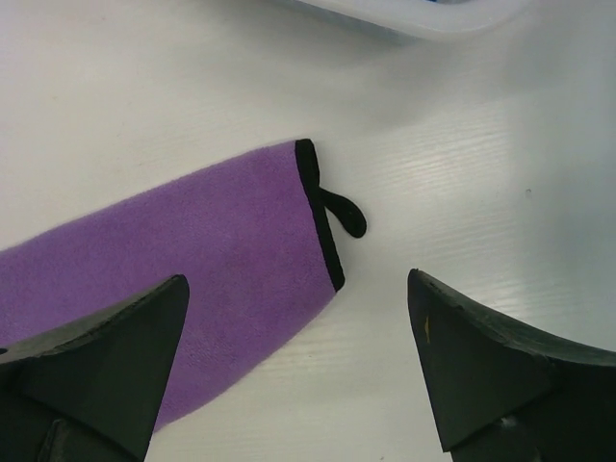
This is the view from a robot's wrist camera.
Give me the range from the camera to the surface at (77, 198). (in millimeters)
283
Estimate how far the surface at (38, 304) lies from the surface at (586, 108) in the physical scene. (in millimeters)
407
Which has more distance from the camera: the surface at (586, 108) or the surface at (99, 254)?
surface at (99, 254)
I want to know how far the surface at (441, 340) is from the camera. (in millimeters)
113
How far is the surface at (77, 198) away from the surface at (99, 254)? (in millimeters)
46
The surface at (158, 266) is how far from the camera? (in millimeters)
275
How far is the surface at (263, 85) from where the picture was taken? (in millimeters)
262
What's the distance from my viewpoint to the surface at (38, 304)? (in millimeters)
288
